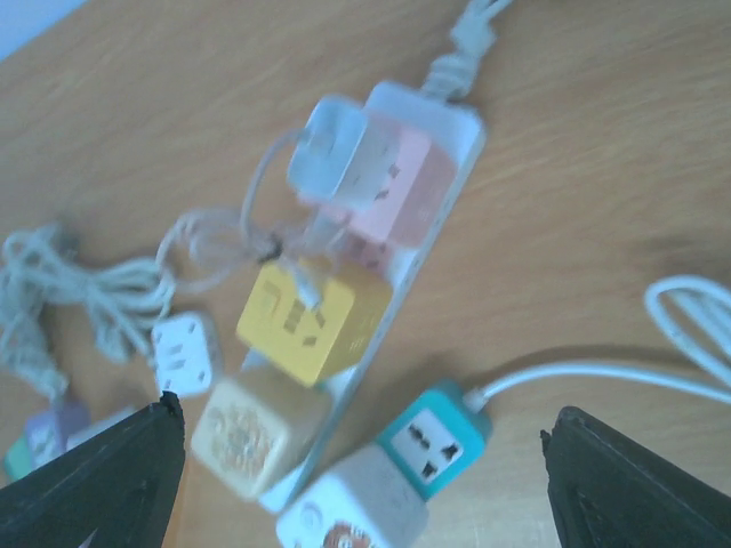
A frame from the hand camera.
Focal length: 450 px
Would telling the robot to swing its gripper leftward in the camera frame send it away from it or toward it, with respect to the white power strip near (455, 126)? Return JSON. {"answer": "away from it"}
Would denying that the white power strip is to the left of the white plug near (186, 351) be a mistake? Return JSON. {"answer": "no"}
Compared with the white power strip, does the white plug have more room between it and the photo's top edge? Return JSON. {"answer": "yes"}
